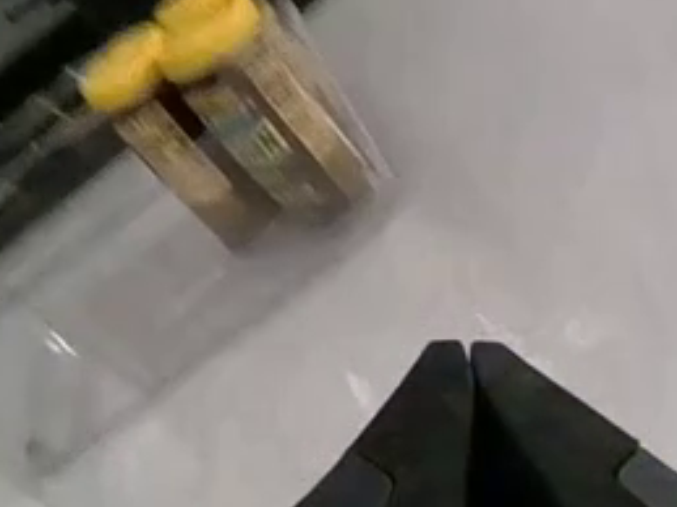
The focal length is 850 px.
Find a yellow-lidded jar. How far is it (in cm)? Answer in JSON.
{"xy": [126, 90], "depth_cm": 38.5}
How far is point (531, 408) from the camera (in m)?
0.084
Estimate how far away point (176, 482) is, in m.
0.339
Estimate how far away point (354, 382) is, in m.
0.320
